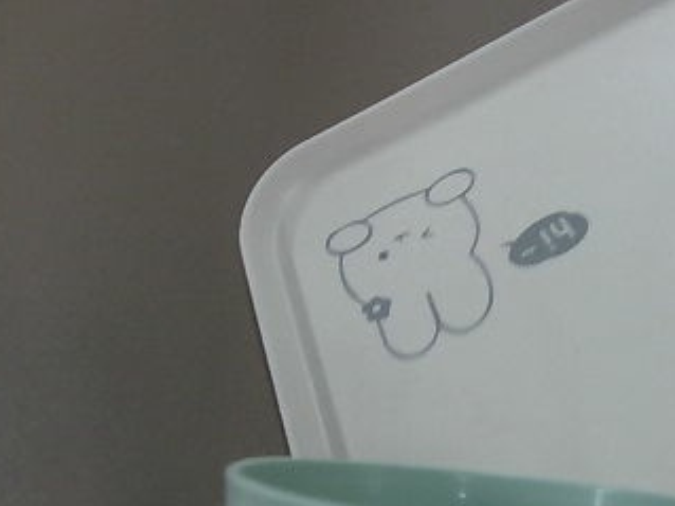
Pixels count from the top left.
The surface at (481, 371) appears at a camera distance of 12.6 inches.
Of the two, the surface at (22, 172) and the surface at (534, 312), the farther is the surface at (22, 172).
The distance between the camera and the surface at (1, 405) comes out to 16.0 inches.
The difference in camera distance, the surface at (379, 7) minus the surface at (642, 303), is 4.6 inches.
The depth of the surface at (104, 350) is 15.7 inches.
